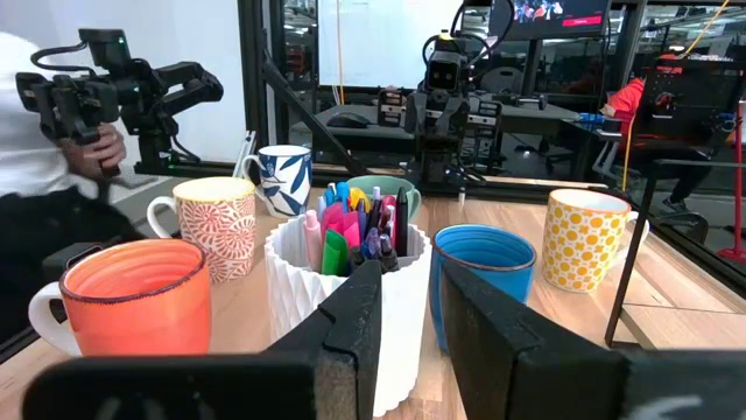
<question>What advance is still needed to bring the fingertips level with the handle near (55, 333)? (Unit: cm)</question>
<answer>12.7 centimeters</answer>
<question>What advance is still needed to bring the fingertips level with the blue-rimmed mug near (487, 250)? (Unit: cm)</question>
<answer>22.4 centimeters</answer>
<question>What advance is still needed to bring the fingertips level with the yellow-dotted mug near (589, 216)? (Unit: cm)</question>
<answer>28.0 centimeters</answer>
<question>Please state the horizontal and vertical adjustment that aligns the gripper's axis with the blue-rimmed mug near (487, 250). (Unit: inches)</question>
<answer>3.5 inches to the right, 4.1 inches down</answer>
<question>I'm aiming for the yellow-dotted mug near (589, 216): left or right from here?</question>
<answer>right</answer>
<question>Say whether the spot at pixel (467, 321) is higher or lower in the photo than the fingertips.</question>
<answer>lower</answer>
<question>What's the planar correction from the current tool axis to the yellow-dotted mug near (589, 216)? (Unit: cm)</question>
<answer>21.2 centimeters to the right, 9.2 centimeters down</answer>
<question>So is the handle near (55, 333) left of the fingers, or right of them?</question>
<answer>left</answer>
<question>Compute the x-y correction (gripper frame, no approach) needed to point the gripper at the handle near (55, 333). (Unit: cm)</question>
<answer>24.7 centimeters to the left, 12.3 centimeters down</answer>
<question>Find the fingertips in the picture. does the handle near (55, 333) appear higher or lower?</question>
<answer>lower</answer>
